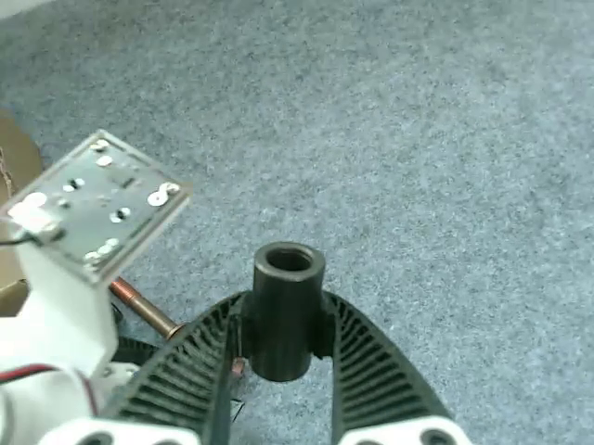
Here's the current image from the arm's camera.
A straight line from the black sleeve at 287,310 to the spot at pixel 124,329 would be 7.3 inches long.
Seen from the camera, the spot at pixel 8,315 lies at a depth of 9.0 inches.
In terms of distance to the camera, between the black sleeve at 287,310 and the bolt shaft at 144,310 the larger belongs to the bolt shaft.
